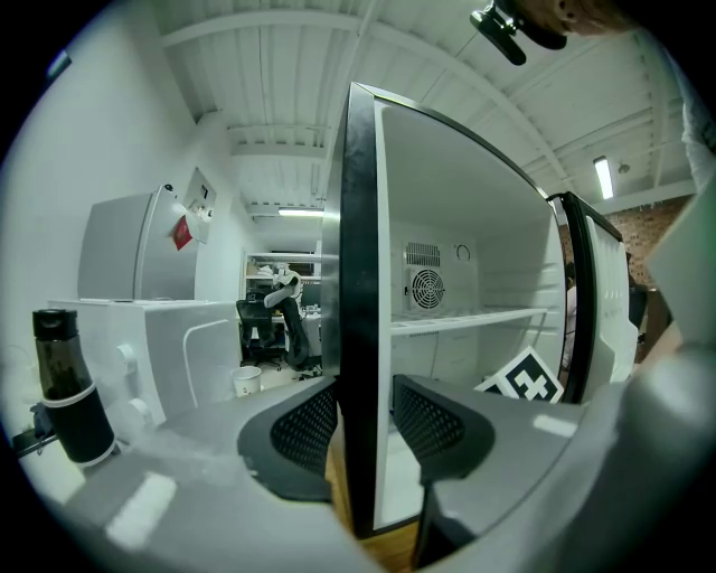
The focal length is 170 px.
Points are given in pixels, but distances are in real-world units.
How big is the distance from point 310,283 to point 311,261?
2.145 ft

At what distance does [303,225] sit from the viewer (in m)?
3.648

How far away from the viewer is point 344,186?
0.088 m

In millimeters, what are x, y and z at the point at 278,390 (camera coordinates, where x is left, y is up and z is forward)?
(43, -49, 72)

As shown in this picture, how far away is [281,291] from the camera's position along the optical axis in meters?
1.479

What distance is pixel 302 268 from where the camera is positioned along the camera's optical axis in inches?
137.70

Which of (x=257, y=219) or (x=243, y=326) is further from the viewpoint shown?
(x=257, y=219)

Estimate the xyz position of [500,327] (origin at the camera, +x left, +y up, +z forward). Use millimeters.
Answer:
(-319, -85, 331)

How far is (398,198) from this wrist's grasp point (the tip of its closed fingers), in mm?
248

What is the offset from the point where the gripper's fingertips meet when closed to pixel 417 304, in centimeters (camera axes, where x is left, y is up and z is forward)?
(-9.9, 2.6, 22.1)

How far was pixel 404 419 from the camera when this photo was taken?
83 mm

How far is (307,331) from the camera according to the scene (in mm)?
1536

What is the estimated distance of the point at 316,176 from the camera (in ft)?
7.725

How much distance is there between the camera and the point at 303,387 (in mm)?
78

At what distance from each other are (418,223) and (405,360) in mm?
291

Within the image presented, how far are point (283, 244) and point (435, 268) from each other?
13.912 feet

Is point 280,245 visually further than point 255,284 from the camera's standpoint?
Yes

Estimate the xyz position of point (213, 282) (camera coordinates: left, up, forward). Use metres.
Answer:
(1.790, 0.102, 1.609)

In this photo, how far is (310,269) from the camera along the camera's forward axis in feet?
11.568

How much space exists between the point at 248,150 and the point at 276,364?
3.027 m

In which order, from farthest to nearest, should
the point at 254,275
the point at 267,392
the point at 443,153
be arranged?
the point at 254,275
the point at 443,153
the point at 267,392

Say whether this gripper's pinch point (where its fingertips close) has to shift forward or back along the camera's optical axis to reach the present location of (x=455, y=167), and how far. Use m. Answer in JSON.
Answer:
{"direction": "forward", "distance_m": 0.058}

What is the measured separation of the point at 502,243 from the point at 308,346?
63.96 inches

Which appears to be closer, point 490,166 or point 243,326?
point 490,166

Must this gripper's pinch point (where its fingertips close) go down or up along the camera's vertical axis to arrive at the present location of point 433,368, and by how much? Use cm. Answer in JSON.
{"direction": "down", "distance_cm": 12.3}

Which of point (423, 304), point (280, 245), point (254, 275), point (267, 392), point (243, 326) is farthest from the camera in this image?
point (280, 245)

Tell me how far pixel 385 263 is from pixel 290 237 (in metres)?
4.245
